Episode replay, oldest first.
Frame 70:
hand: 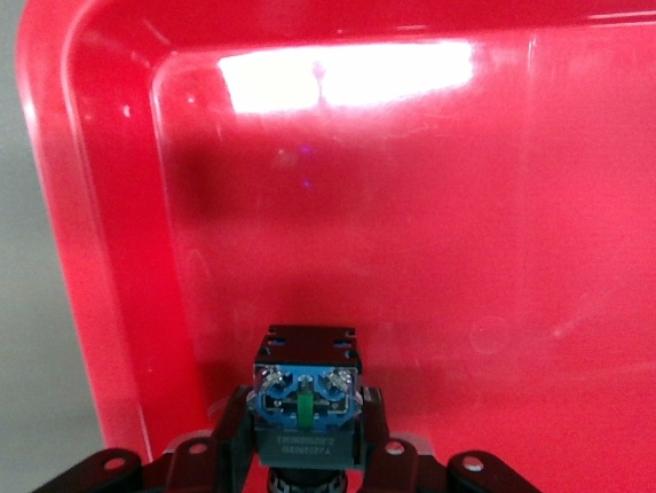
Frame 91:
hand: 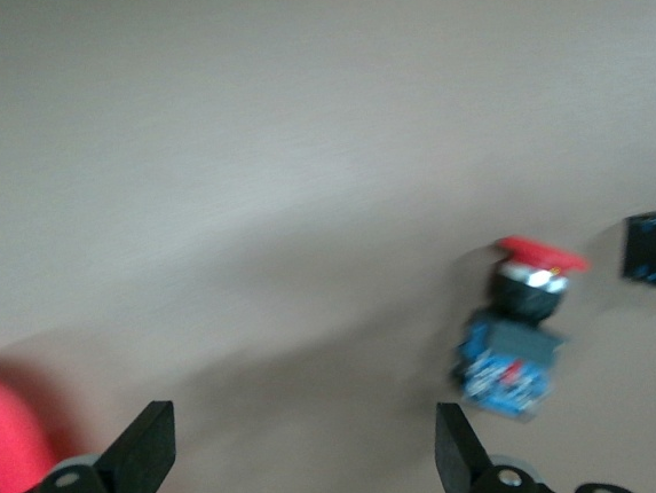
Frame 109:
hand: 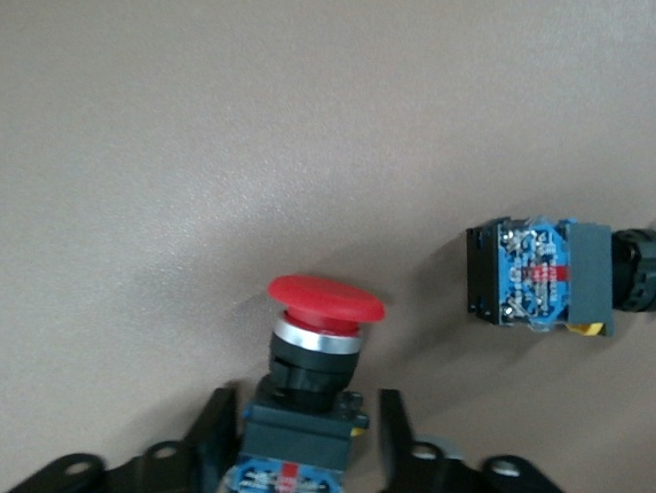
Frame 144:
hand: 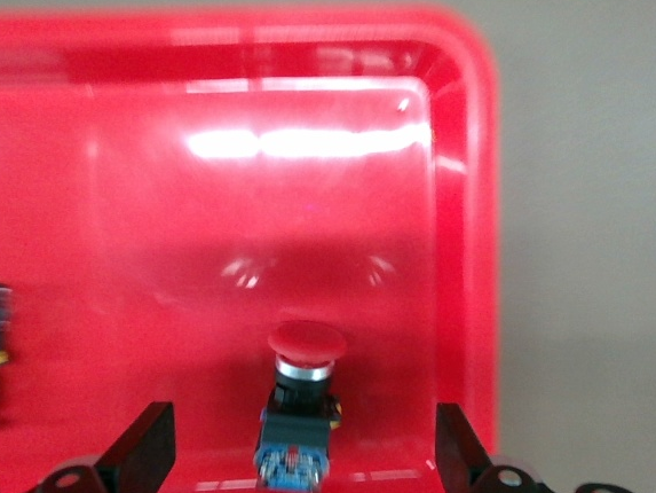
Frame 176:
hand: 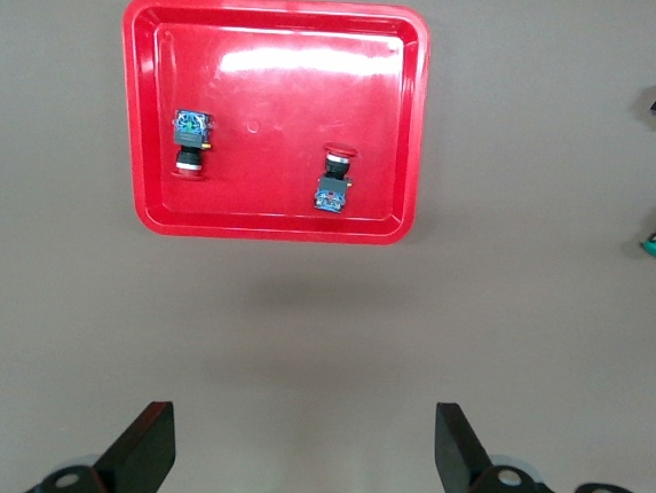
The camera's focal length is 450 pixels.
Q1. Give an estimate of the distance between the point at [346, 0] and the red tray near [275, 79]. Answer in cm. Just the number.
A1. 11.7

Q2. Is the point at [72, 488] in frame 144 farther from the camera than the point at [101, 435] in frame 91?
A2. no

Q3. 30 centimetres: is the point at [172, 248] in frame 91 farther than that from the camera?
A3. no

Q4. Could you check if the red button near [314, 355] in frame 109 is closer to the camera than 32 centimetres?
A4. yes

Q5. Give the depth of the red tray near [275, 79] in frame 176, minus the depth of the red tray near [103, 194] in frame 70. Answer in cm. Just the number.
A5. 38.9

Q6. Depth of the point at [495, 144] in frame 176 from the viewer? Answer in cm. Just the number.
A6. 53.3

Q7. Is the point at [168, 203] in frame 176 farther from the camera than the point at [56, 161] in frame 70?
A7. yes

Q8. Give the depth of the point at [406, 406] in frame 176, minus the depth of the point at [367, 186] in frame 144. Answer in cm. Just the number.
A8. 40.0

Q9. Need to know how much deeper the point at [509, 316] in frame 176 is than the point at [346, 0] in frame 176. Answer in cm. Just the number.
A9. 9.9

